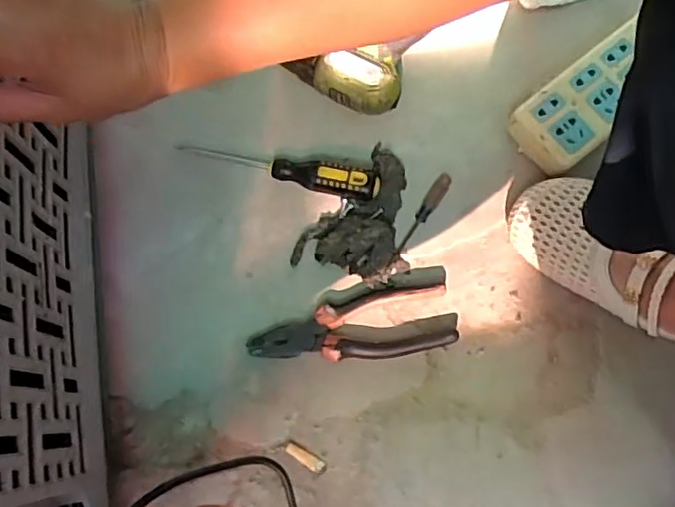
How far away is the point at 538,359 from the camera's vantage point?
58.6 cm

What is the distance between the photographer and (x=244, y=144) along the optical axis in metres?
0.614

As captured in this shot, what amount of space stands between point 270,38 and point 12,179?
7.56 inches

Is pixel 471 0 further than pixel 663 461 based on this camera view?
No

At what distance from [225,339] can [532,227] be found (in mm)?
307

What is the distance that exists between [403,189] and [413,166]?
31mm

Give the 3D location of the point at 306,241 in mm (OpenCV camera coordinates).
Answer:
(-31, -12, 594)

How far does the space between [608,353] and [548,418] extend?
0.276 ft

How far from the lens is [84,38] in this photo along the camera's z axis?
31.4 centimetres

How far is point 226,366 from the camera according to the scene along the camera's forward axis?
22.59 inches

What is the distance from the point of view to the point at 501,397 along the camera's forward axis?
0.577 metres

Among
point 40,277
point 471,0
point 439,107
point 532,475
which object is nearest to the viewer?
point 471,0

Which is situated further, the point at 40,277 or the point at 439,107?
the point at 439,107

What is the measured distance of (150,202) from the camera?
0.596 meters

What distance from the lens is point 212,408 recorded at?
56.8cm

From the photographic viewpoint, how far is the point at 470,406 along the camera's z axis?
0.575 metres

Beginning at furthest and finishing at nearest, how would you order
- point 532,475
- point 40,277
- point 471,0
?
point 532,475, point 40,277, point 471,0

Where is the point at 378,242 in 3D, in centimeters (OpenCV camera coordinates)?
(4.0, -1.1, 58.4)

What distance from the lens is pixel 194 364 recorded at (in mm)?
572

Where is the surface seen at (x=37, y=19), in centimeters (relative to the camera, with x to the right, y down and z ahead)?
(-14.5, -11.4, 29.7)

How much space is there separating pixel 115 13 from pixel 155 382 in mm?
348

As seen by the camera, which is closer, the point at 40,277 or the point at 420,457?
the point at 40,277

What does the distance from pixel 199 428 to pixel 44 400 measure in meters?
0.200
